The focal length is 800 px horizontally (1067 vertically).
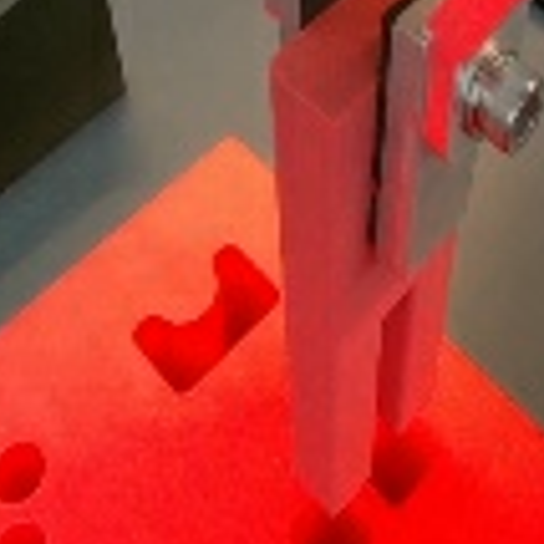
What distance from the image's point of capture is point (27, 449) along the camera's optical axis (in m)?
0.23

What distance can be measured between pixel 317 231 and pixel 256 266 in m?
0.12

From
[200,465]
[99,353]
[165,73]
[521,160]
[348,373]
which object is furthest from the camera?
[165,73]

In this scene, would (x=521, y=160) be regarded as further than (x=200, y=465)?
Yes

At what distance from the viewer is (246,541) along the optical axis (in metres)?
0.21

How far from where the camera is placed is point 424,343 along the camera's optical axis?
181 millimetres

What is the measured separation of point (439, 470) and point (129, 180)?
19.0 centimetres

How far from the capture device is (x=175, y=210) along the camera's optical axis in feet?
0.89

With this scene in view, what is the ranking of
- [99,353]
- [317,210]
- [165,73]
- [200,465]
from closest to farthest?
[317,210] < [200,465] < [99,353] < [165,73]

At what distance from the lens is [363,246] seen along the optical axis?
138 mm

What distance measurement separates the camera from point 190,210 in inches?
10.67

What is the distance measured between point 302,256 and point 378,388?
2.43 inches

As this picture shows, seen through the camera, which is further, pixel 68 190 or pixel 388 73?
pixel 68 190

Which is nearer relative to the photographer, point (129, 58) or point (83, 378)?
point (83, 378)

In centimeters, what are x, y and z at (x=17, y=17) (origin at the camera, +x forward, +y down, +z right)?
(32.8, -7.5, -10.0)

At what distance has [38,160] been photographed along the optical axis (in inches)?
14.30

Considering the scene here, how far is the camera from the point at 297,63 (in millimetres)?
122

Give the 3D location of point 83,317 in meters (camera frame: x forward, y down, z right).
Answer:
(0.251, 0.011, -0.058)

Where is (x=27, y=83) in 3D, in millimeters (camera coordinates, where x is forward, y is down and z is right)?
(344, -59, -102)

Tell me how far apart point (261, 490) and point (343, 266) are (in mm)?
92

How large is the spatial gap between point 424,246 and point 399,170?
0.058ft

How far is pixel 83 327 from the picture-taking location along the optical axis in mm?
249

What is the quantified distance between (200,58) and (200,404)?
19.2 centimetres
